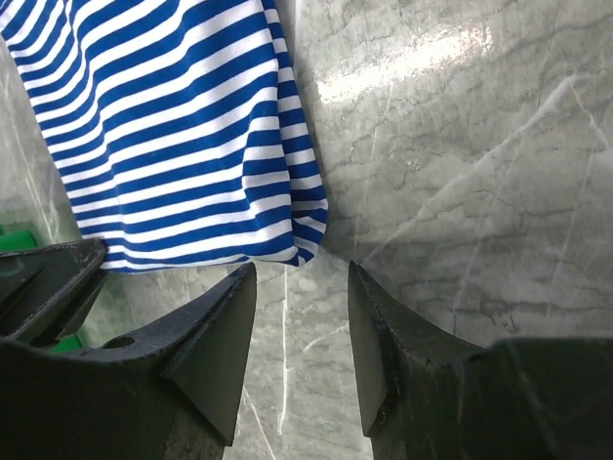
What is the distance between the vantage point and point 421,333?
0.269 feet

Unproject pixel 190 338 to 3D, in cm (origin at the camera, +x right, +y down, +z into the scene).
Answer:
(-2.4, 2.3, 8.0)

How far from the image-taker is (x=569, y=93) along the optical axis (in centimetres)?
9.0

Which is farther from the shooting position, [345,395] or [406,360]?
[345,395]

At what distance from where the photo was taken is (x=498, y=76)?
9.8 centimetres

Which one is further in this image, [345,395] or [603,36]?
[345,395]

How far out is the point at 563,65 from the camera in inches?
3.51

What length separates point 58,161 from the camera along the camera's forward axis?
0.238 m

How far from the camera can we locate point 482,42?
0.320 feet

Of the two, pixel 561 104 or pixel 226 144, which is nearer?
pixel 561 104

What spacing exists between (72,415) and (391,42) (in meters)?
0.115

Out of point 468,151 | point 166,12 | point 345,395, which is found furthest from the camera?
point 345,395

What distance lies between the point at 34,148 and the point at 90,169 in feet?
0.412

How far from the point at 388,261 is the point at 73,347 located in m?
0.406

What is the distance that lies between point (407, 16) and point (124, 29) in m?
0.109

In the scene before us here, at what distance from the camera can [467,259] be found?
121 mm

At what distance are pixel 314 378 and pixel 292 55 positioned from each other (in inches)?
5.74

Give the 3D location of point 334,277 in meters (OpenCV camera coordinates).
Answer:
(0.012, 0.020, 0.158)

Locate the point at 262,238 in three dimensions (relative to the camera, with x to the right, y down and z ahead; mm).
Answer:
(-16, 3, 138)

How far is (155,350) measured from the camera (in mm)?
69

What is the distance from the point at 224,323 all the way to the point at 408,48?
0.093 meters

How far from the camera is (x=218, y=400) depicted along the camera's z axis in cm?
9.6

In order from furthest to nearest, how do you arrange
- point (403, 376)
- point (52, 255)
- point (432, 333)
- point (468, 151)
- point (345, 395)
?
point (52, 255) > point (345, 395) > point (468, 151) > point (432, 333) > point (403, 376)
